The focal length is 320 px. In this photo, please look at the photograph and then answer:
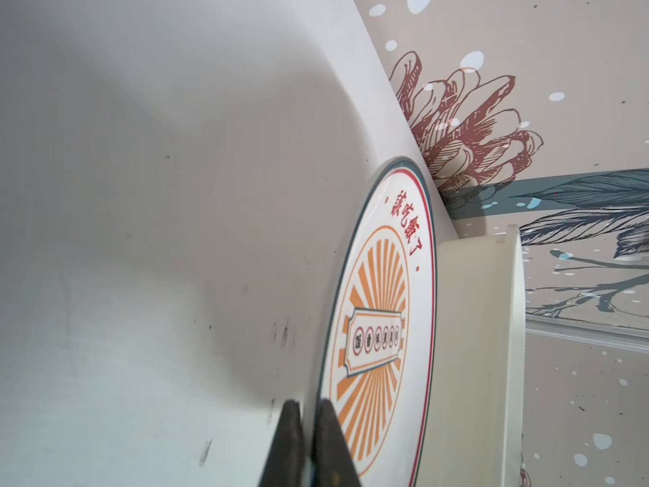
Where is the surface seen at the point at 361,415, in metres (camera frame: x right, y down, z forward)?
(0.015, 0.069, 0.142)

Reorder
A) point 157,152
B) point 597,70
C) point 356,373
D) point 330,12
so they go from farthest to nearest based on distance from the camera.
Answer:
point 597,70
point 330,12
point 356,373
point 157,152

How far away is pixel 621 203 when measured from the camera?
411mm

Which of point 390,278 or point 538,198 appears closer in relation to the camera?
point 390,278

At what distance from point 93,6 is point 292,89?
0.10 metres

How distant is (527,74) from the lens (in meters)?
0.27

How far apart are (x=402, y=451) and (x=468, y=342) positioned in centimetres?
13.4

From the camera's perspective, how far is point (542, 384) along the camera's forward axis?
86.5 centimetres

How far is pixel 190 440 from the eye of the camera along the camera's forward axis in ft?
0.41

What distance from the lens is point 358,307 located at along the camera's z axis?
140 millimetres

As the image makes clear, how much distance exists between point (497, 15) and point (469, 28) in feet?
0.06

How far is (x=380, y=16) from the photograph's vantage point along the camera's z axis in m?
0.24

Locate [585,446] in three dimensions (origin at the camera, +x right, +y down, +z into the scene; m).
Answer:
(0.592, 0.431, 0.787)

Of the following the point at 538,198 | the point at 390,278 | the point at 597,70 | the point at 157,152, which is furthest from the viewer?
the point at 538,198

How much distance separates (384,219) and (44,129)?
0.420 ft

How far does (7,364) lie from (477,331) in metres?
0.30

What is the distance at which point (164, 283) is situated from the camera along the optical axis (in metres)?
0.11

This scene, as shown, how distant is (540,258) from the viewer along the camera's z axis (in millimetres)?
603

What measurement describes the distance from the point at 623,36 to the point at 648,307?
67.6 cm

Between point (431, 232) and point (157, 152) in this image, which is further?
point (431, 232)

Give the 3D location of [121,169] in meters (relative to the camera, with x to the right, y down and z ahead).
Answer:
(-0.066, -0.022, 0.099)

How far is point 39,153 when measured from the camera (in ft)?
0.26
